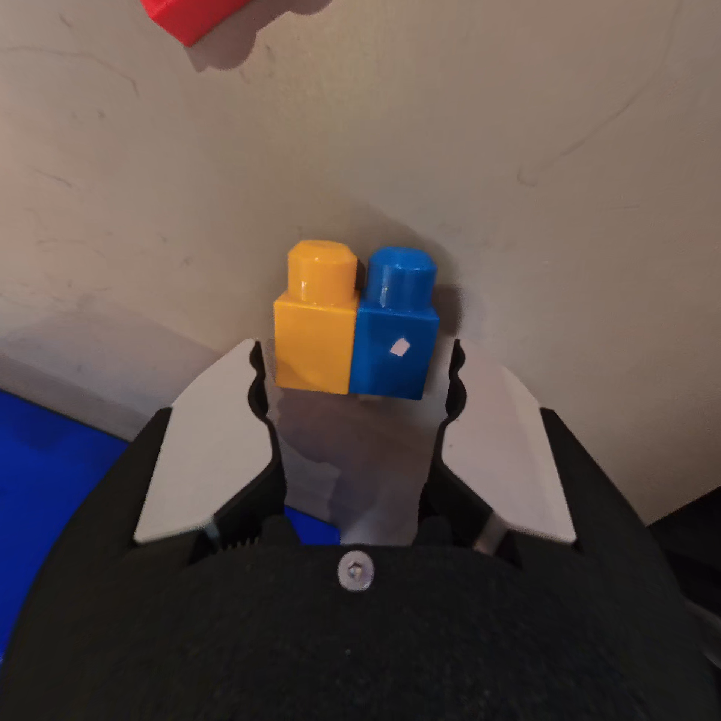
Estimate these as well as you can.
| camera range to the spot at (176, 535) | 58 millimeters |
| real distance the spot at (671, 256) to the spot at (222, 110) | 187 millimeters |
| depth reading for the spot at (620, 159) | 112 millimeters |
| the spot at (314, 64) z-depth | 105 millimeters |
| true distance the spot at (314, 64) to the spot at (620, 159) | 116 millimeters |
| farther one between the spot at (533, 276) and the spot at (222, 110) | The spot at (533, 276) |
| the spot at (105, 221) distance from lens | 132 millimeters |
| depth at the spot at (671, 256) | 126 millimeters |
